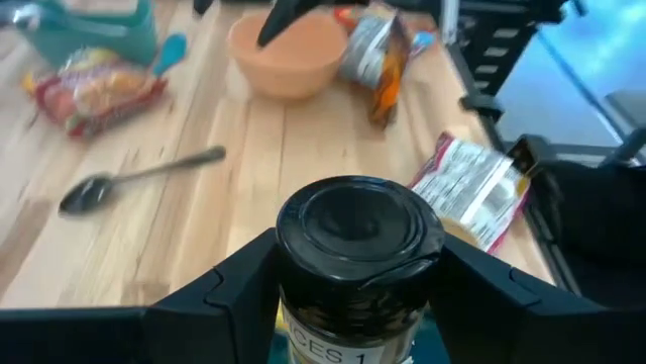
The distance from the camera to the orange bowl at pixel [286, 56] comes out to 46 cm.
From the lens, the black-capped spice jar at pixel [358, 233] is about 8 cm away.
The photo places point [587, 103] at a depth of 198 cm.
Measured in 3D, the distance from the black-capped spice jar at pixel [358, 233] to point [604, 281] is 69 cm.
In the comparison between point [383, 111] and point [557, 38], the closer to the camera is point [383, 111].
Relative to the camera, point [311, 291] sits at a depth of 8 cm.
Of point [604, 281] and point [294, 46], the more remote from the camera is point [604, 281].
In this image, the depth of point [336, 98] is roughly 47 cm.
